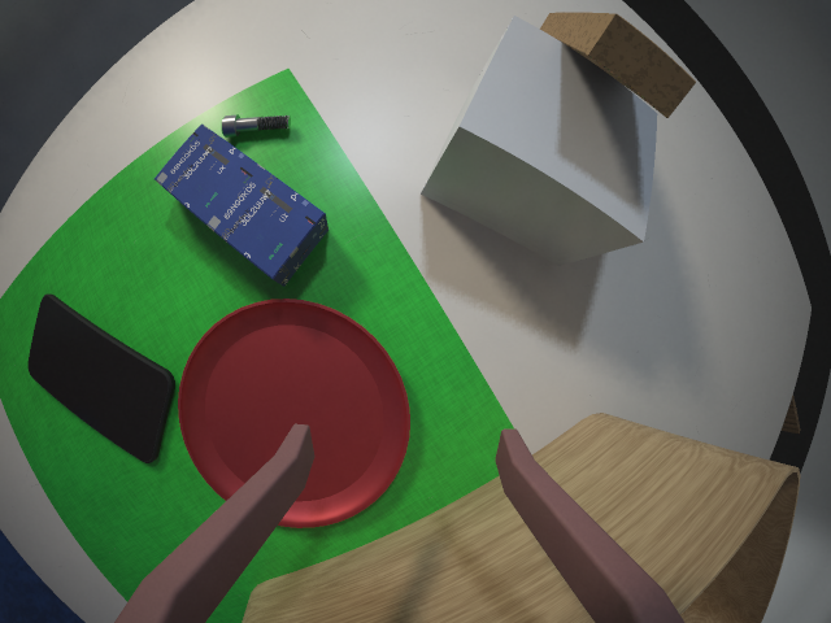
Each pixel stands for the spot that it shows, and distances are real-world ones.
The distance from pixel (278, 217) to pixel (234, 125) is 8.7 cm.
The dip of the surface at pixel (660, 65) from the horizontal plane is 56 degrees.
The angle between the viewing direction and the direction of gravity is 11 degrees.
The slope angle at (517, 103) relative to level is 0 degrees.
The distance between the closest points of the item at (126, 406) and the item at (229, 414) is 1.0 cm.
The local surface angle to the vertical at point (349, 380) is 90 degrees.
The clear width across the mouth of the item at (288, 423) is 14.1 cm.
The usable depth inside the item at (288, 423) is 1.0 cm.
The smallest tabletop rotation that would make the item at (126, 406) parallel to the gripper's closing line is 21 degrees.
